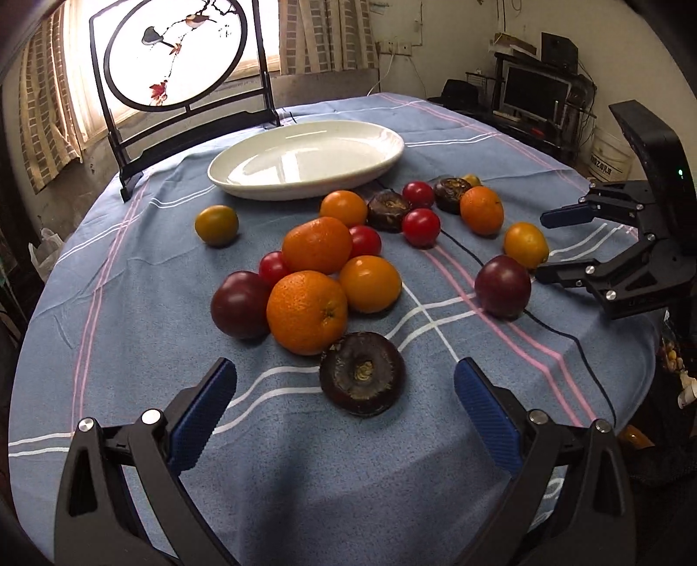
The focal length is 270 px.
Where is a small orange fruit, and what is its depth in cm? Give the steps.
Pixel: (306, 307)
Endpoints: (306, 271), (306, 355)
Apparent span = 355 - 271 = 84 px
True span ≈ 4.3 cm
Distance = focal length · true span / apparent span = 270 · 4.3 / 84 = 13.8 cm
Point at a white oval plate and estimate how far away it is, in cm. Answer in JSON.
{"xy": [306, 160], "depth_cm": 33.7}
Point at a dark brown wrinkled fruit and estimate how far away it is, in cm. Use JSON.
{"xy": [361, 368], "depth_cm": 12.4}
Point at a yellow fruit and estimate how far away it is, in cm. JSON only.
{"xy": [523, 242], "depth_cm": 17.1}
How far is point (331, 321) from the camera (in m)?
0.133
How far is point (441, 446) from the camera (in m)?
0.100
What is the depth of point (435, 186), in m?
0.243
